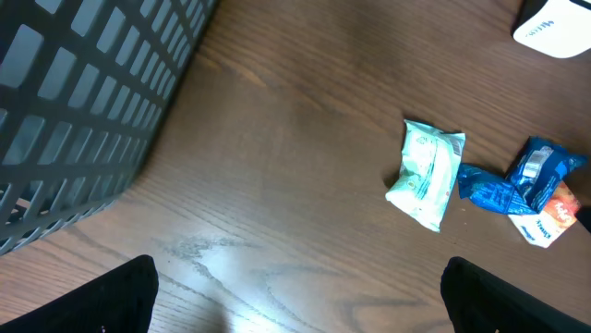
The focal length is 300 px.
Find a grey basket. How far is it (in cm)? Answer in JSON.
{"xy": [95, 54], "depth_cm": 17.6}
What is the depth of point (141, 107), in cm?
27.4
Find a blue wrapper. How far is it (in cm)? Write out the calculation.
Location: (547, 163)
Opposite edges: (519, 192), (561, 146)
Span in pixels = √((561 - 519)² + (192 - 146)²) = 62 px
Real span ≈ 7.5 cm
Distance = focal length · real span / span in pixels = 300 · 7.5 / 62 = 36.3 cm
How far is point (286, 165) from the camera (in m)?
0.367
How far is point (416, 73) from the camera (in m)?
0.385
